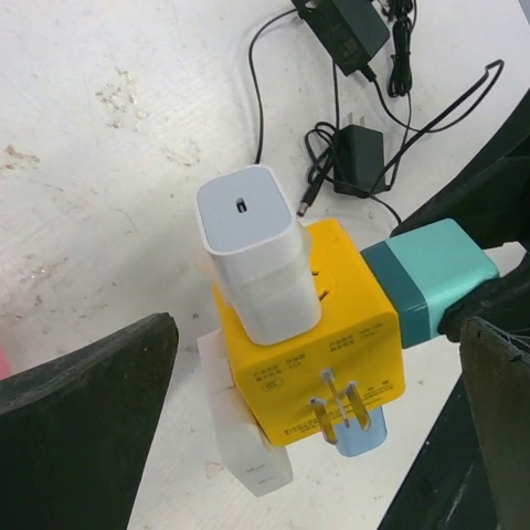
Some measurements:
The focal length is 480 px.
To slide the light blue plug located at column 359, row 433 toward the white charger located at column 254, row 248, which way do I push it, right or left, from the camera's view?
left

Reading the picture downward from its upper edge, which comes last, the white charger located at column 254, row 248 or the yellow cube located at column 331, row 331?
the yellow cube

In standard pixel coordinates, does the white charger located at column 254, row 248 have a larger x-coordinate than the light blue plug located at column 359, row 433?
no

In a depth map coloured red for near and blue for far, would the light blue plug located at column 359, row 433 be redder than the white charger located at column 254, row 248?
no

